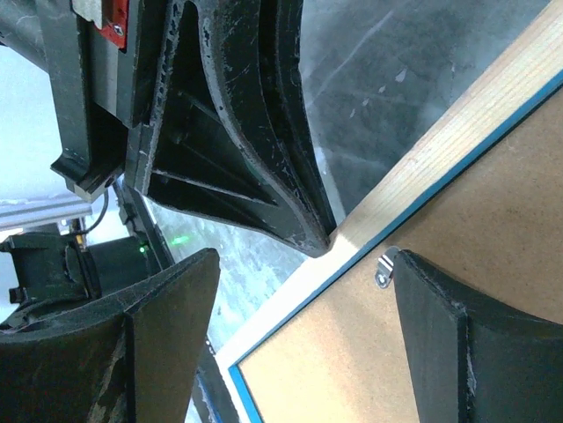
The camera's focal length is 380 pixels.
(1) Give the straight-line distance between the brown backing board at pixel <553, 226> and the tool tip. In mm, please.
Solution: about 84 millimetres
